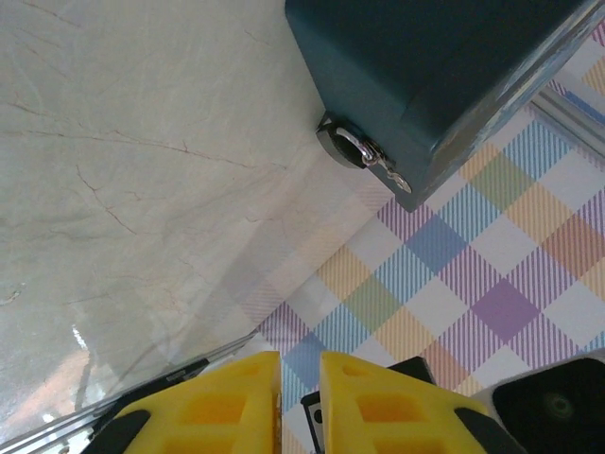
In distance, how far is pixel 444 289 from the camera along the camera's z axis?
72.6 cm

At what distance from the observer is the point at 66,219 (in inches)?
5.44

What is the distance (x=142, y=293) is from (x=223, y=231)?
65 mm

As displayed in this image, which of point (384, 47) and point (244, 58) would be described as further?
point (244, 58)

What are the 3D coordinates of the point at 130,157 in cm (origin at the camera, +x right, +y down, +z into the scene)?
(-6.2, -2.6, 13.7)

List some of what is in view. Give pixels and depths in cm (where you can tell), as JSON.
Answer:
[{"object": "box", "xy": [425, 66], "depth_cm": 11.0}, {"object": "silver ring", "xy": [349, 146]}]

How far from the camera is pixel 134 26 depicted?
0.101 meters

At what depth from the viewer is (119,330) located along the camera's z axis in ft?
0.838

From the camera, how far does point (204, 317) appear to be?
1.283 ft

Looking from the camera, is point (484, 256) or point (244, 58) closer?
point (244, 58)

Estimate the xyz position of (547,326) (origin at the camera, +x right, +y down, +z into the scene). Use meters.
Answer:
(0.462, 0.182, 0.677)

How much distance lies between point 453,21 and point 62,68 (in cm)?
11.0

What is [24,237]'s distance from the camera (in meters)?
0.130

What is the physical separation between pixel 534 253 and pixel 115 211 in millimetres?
756

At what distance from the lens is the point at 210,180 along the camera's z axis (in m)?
0.189

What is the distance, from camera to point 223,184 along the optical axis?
0.668 feet

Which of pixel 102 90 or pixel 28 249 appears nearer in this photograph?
pixel 102 90

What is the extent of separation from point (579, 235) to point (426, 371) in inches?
27.97
